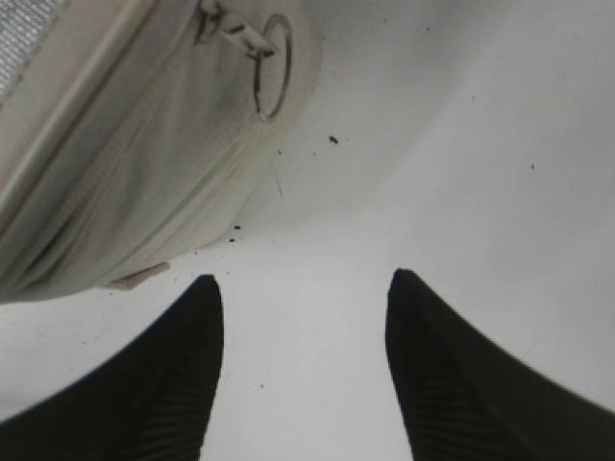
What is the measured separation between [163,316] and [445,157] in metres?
0.15

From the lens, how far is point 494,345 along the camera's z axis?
85mm

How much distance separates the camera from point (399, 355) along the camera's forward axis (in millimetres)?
108

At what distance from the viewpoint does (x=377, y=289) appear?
214 millimetres

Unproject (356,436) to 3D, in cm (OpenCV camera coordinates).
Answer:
(2.2, 10.4, 22.1)

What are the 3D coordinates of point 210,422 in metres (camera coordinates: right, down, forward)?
(-0.049, 0.103, 0.235)

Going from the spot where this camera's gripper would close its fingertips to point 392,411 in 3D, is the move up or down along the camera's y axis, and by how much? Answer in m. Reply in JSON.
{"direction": "down", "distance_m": 0.066}

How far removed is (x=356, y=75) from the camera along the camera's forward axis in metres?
0.21

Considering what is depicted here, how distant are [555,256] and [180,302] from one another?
163 mm

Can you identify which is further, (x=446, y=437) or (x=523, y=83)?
(x=523, y=83)

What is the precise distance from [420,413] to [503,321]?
0.13 metres

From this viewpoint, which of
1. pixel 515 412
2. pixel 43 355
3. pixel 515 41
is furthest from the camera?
pixel 43 355

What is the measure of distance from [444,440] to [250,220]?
6.14 inches

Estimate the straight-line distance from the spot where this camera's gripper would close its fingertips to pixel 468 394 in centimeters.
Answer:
5.7

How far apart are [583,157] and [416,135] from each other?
0.07 m

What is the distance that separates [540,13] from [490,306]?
0.12 metres

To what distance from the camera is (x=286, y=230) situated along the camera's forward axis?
8.65 inches

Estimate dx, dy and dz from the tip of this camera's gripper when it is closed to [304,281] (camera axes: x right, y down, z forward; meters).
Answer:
(-0.001, 0.007, 0.099)

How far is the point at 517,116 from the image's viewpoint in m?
0.20

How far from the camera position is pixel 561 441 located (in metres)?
0.06

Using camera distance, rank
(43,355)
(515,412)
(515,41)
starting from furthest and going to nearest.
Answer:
1. (43,355)
2. (515,41)
3. (515,412)

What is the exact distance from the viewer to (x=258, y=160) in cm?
21.9

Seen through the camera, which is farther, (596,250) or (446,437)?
(596,250)

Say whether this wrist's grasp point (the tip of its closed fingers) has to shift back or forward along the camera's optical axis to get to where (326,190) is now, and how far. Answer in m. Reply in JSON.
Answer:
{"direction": "forward", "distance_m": 0.094}

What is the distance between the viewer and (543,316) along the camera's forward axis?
202mm

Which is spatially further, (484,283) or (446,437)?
(484,283)

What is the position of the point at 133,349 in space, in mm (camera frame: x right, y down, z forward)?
(-31, 24, 84)
